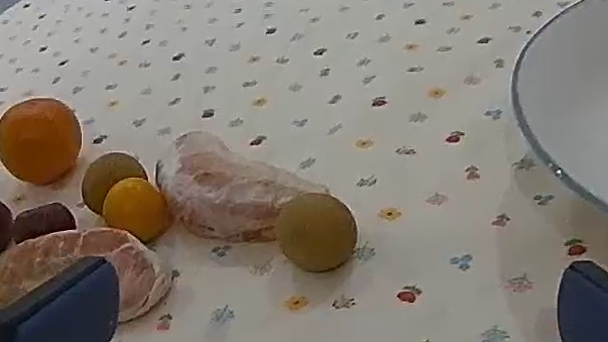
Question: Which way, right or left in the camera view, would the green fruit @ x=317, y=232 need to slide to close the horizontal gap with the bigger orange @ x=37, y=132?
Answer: Left

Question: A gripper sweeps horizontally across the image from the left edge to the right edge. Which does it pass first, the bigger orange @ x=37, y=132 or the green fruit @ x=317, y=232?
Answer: The bigger orange

